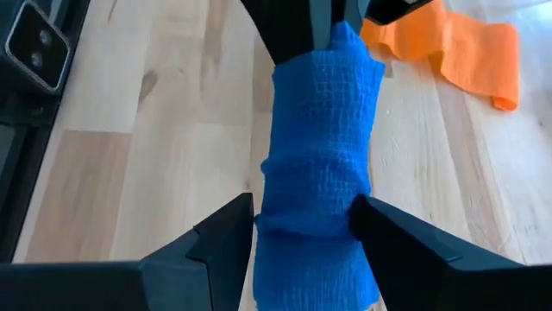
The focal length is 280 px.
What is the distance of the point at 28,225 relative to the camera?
0.563ft

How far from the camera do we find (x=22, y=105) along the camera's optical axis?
190mm

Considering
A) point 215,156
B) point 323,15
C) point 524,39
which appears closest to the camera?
point 323,15

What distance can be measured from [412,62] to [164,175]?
0.250m

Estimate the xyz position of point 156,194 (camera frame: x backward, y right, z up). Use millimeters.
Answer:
(-191, -86, -26)

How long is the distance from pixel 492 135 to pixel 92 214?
0.336m

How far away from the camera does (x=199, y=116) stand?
0.216m

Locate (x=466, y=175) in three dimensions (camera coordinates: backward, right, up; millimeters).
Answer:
(-240, 160, -17)

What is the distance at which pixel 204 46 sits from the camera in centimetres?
23.8

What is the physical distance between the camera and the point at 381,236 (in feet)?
0.279

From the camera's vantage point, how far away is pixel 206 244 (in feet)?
0.216

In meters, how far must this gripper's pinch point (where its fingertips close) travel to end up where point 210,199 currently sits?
0.107

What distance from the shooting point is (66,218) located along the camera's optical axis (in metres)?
0.177

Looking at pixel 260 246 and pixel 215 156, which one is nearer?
pixel 260 246

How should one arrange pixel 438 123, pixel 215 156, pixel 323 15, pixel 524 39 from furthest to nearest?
pixel 524 39
pixel 438 123
pixel 215 156
pixel 323 15

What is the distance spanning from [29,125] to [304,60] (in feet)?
0.678

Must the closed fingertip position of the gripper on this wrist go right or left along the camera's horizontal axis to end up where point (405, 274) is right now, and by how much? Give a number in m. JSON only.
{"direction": "right", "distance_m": 0.022}

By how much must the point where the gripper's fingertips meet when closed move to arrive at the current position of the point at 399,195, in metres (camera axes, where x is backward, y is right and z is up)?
(-0.113, 0.084, -0.013)

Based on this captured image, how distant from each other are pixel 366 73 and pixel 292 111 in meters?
0.028

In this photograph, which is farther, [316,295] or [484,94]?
[484,94]

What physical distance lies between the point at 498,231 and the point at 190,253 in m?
0.262

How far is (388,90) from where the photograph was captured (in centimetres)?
25.7

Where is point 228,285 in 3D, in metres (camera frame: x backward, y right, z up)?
(-0.074, -0.014, -0.034)

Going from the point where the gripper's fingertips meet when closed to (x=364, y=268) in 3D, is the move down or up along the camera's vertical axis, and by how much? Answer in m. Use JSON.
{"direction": "down", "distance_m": 0.021}

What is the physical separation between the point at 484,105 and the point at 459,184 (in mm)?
94

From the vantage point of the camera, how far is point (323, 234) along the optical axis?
0.092 metres

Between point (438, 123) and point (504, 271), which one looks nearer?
point (504, 271)
